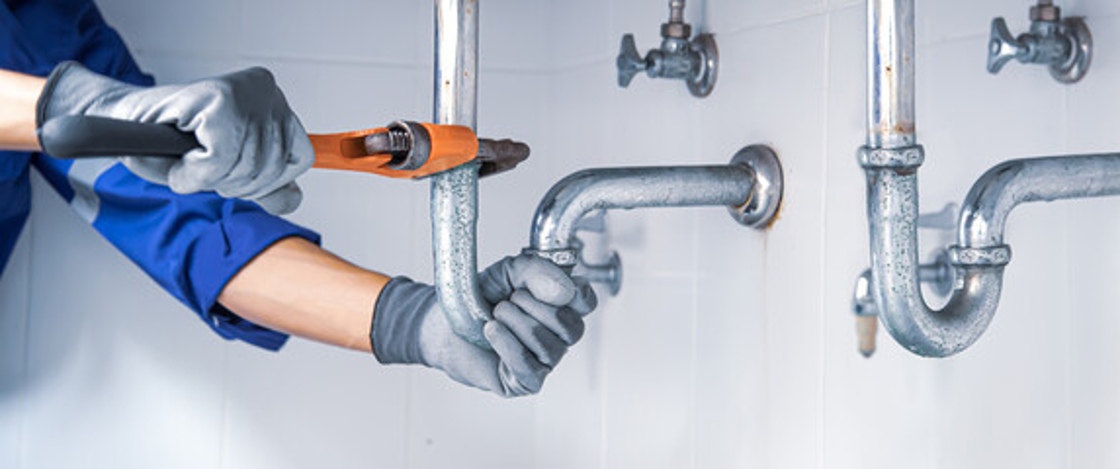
Question: How far from the camera would you say the gray work glove located at column 215, row 122 is? Report lengths in cm.
Answer: 95.6 cm

Question: When you look at this picture and think about how far things are from the camera, which would you say is nearer, the spot at pixel column 904, row 169 or the glove cuff located at column 401, row 321?
Answer: the spot at pixel column 904, row 169

Question: From the camera, how far is the spot at pixel column 616, row 358? Report lengths in cm.
Answer: 175.7 cm

Question: Need the farther of the pipe joint nut located at column 892, row 157 and the curved drain pipe located at column 657, row 190 from the camera.
Answer: the curved drain pipe

Question: the camera and the spot at pixel column 417, row 141 more than 200 cm apart? (Y/N)
Answer: N

